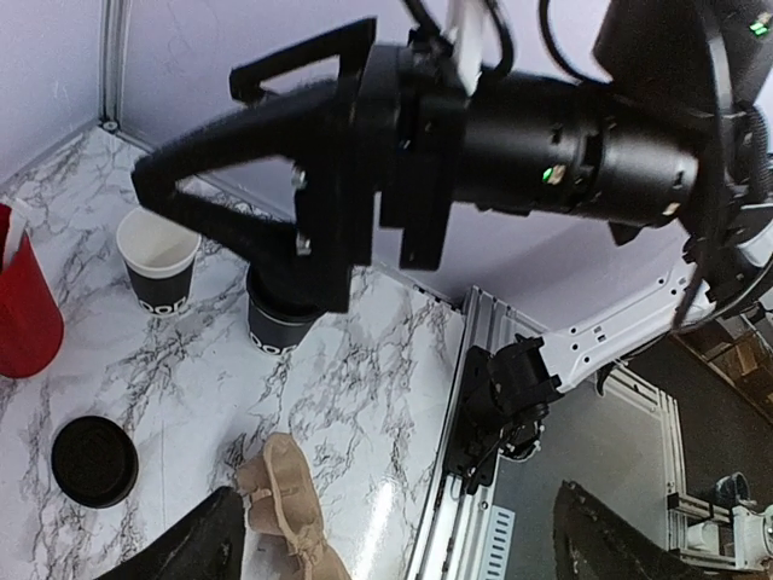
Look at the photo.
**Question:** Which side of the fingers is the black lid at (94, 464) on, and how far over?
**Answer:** left 27.3 centimeters

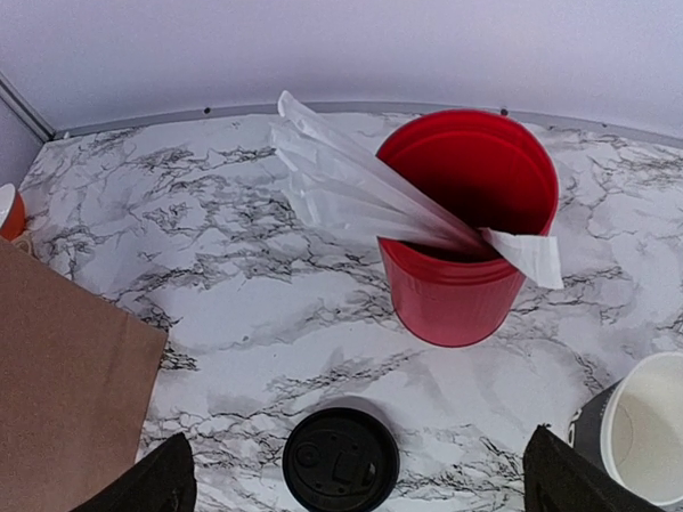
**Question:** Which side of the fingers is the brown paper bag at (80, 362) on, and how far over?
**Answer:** left 21.5 centimeters

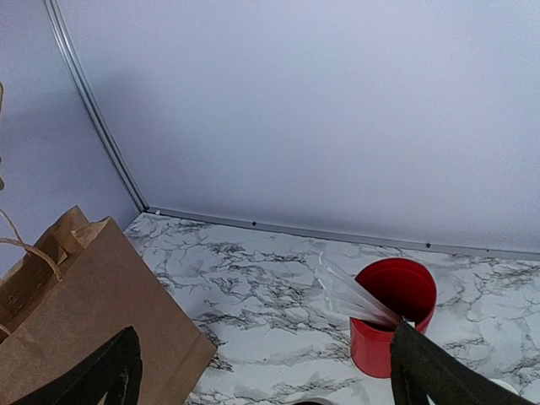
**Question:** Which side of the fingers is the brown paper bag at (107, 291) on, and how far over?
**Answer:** left 16.4 centimeters

